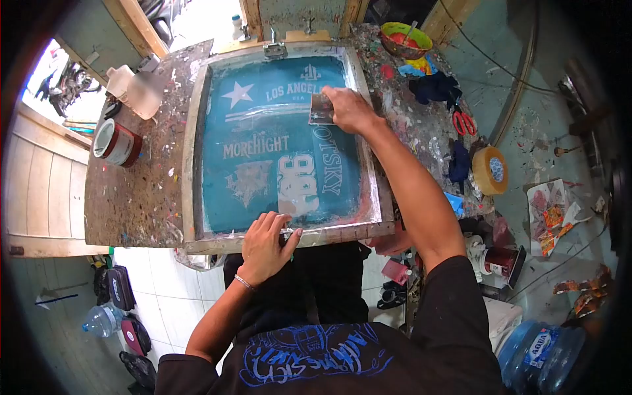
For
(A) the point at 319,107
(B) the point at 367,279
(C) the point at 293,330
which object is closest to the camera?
(C) the point at 293,330

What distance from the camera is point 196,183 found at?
406 millimetres

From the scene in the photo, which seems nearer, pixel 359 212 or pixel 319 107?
pixel 319 107

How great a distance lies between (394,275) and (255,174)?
0.810 metres

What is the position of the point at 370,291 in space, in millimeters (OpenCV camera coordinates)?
(310, 489, 1036)

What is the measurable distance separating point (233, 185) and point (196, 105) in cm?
24.4

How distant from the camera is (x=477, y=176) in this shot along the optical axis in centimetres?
43.8

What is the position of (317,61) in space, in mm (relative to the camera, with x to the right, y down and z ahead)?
(8, -412, 484)

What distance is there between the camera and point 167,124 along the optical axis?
436 mm

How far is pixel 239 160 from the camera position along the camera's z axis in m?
0.441

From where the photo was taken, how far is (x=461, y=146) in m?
0.453

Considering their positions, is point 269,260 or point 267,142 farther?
point 267,142

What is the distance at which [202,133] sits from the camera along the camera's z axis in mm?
435

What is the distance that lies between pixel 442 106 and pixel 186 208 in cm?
77.1

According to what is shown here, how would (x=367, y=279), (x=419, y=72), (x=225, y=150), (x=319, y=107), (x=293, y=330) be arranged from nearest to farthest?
(x=293, y=330) → (x=319, y=107) → (x=225, y=150) → (x=419, y=72) → (x=367, y=279)

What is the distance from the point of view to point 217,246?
1.244ft

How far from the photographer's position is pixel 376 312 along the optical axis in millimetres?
1012

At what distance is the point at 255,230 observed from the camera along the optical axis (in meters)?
0.359

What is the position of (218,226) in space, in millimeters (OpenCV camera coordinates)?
(-218, 51, 420)

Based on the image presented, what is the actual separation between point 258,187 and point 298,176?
0.297 ft

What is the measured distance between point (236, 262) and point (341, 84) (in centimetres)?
53.8

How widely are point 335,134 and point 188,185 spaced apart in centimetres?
36.0

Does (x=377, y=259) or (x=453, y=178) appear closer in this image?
(x=453, y=178)
